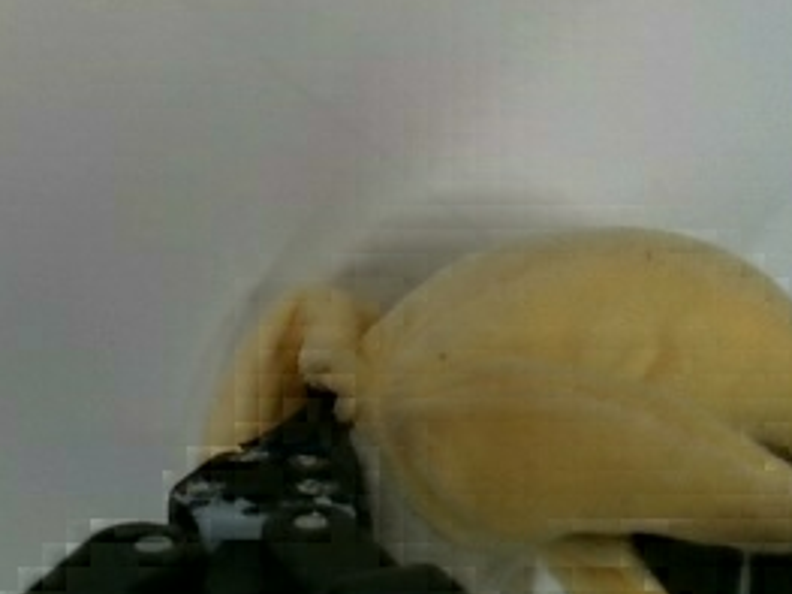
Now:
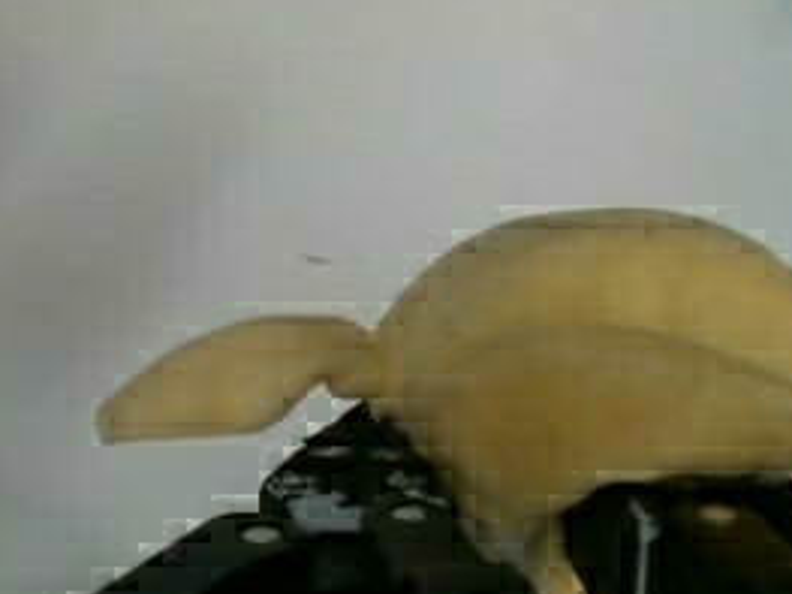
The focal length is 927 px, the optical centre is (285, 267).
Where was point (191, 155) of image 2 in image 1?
out of view
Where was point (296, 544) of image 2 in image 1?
on the gripper
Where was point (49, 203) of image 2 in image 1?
out of view
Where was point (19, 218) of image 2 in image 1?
out of view
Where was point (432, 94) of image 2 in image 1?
out of view
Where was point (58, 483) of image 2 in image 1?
out of view
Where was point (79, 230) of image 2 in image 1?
out of view
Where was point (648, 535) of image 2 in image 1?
on the gripper
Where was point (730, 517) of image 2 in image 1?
on the gripper
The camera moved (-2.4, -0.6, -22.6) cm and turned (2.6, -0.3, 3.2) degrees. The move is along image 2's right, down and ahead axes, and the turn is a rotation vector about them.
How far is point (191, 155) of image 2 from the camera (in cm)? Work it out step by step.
Match in image 1: out of view, so can't triangulate
Depth by eye ≈ 37.3 cm
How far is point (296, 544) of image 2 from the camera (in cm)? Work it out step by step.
Match in image 1: it moves with the camera, so can't triangulate
Depth by eye ≈ 10.7 cm
